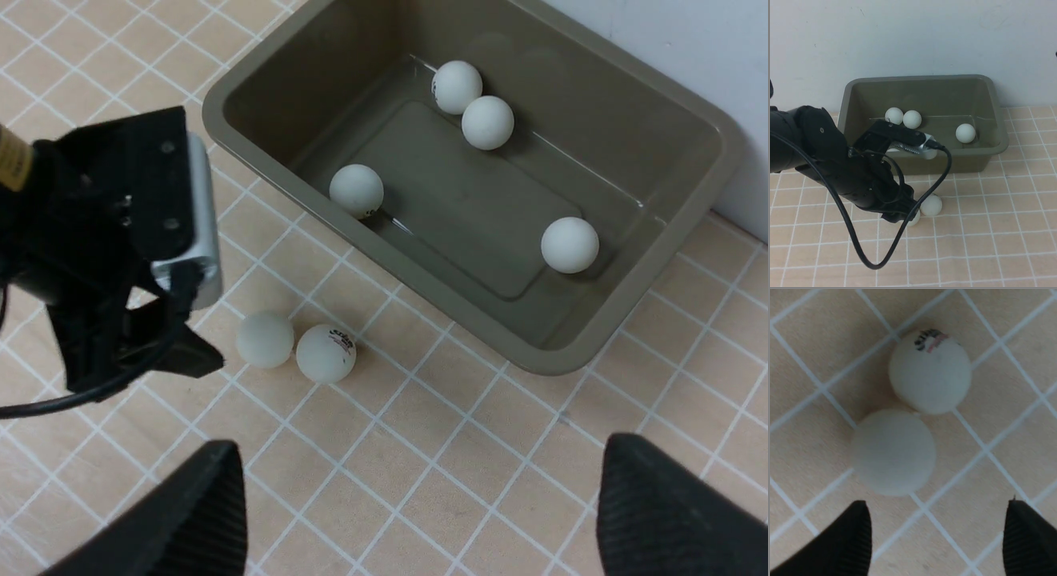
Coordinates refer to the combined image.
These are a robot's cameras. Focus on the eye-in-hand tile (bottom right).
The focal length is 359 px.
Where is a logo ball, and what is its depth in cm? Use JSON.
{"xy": [930, 370], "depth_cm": 15.9}
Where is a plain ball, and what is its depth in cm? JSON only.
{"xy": [893, 452], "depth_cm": 15.2}
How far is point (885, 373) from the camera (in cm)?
19.2
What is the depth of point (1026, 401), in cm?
20.9
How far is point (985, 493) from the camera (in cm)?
19.9
